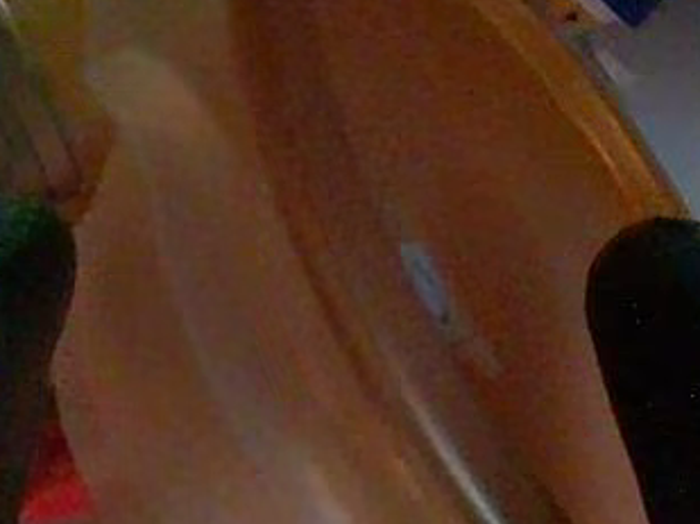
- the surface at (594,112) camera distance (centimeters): 18.2
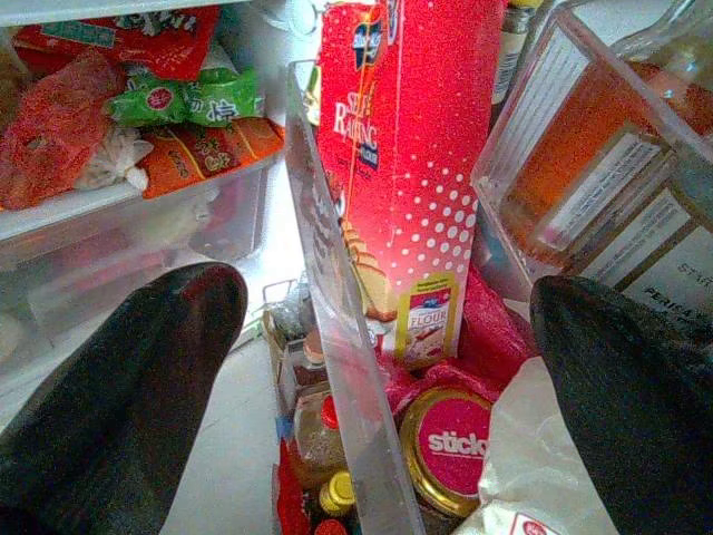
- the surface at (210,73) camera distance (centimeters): 47.3
